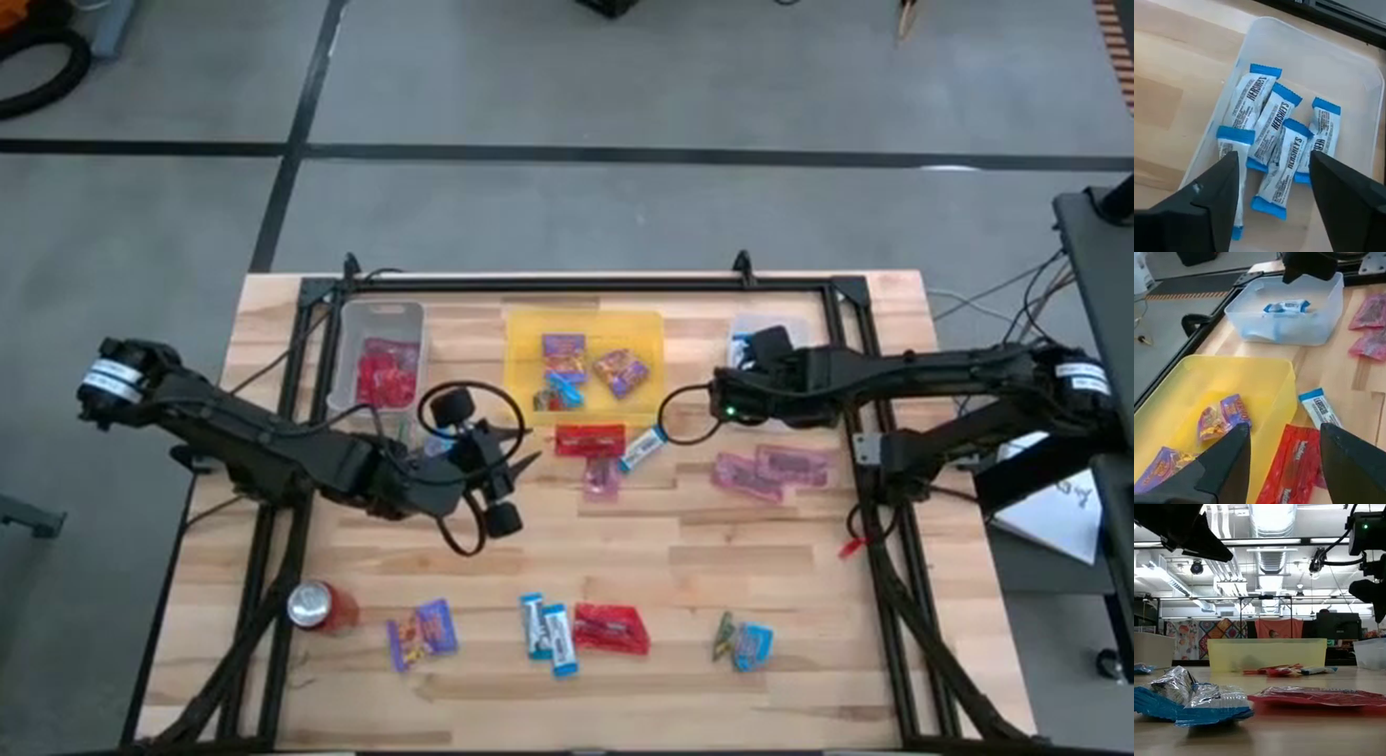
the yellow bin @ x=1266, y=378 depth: 38.7 cm
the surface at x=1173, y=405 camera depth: 42.8 cm
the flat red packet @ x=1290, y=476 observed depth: 29.6 cm
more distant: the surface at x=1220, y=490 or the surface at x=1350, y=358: the surface at x=1350, y=358
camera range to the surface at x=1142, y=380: 219.9 cm
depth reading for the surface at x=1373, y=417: 32.9 cm
